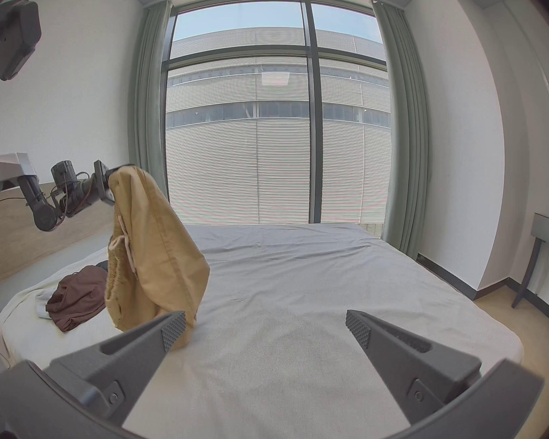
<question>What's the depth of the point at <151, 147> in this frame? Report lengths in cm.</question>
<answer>~124.9cm.</answer>
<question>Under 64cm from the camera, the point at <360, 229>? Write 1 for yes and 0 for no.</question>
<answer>0</answer>
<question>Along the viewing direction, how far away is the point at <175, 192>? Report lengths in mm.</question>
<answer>~1530mm.</answer>
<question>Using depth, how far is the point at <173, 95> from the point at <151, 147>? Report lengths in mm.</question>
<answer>~617mm.</answer>
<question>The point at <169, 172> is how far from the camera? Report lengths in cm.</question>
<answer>~149.0cm.</answer>
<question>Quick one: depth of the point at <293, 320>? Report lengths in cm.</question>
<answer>~44.2cm.</answer>
